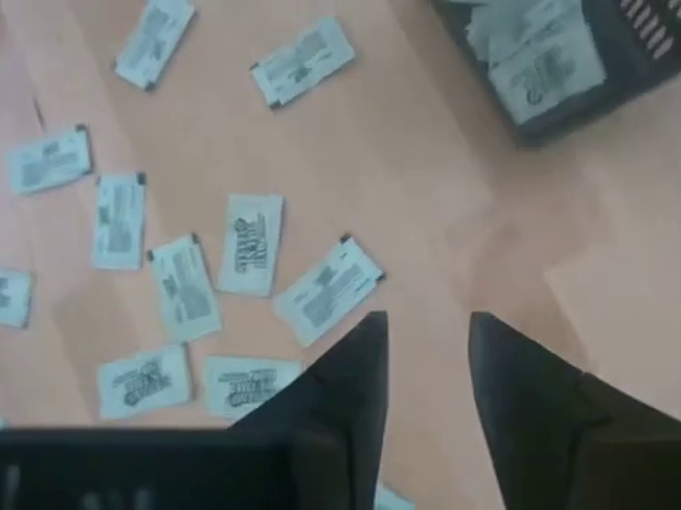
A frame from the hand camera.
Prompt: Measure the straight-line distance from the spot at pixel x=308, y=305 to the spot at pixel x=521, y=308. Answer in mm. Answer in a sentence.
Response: The spot at pixel x=521, y=308 lies at a distance from the spot at pixel x=308, y=305 of about 122 millimetres.

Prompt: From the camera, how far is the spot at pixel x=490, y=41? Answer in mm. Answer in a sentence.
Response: The spot at pixel x=490, y=41 sits 251 millimetres from the camera.

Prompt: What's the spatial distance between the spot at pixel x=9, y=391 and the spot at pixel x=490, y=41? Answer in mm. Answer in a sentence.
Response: Measured in 3D, the distance from the spot at pixel x=9, y=391 to the spot at pixel x=490, y=41 is 368 millimetres.

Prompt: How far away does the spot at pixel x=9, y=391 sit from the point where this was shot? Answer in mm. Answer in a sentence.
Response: In this image, the depth of the spot at pixel x=9, y=391 is roughly 316 millimetres.

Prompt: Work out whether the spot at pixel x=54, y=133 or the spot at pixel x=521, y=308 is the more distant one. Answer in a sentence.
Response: Comparing how far the spot at pixel x=54, y=133 and the spot at pixel x=521, y=308 are from the camera, the farther is the spot at pixel x=54, y=133.

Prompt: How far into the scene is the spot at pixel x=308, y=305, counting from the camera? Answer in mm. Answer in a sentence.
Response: The camera sees the spot at pixel x=308, y=305 at a depth of 276 millimetres.

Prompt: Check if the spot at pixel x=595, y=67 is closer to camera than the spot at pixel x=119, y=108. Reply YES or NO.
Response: YES.

